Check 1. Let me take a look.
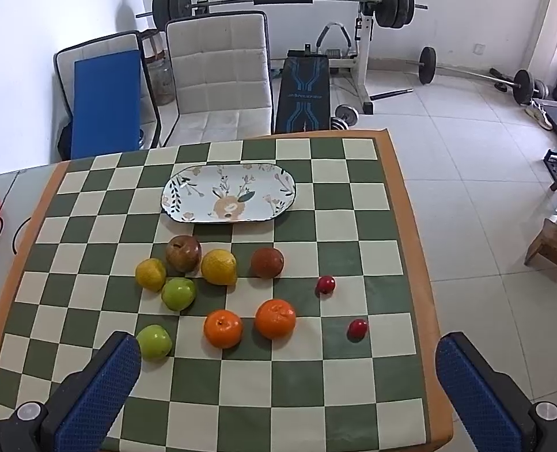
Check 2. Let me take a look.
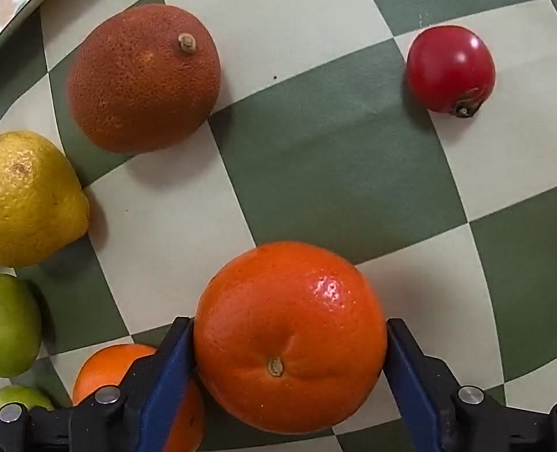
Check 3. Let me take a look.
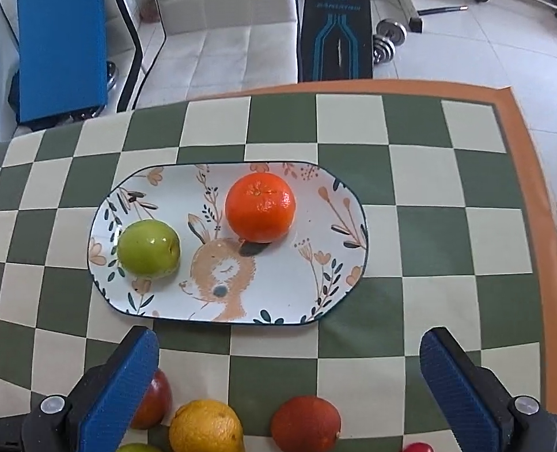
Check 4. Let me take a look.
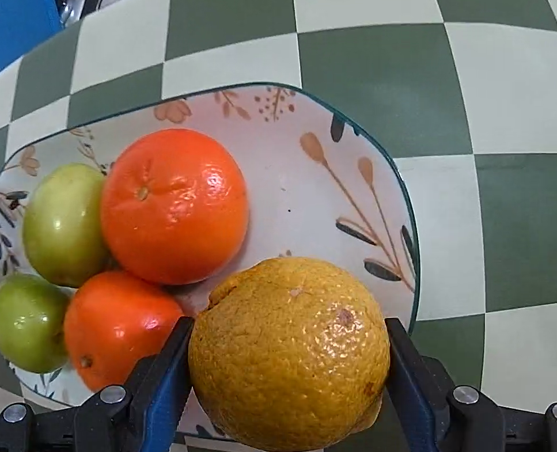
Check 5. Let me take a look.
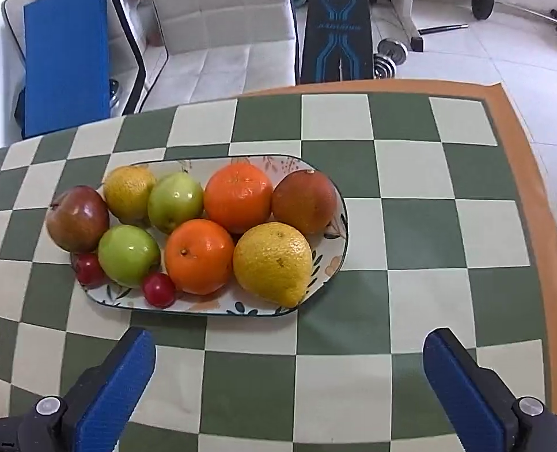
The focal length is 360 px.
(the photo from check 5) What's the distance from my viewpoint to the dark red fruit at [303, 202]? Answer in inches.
11.2 inches
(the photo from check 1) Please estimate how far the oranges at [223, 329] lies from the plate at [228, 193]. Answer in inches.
12.3 inches
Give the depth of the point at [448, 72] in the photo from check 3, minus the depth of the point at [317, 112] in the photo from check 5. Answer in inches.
37.8 inches
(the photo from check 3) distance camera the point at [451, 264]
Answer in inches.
12.8 inches
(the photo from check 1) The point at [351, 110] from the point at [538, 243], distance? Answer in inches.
49.7 inches
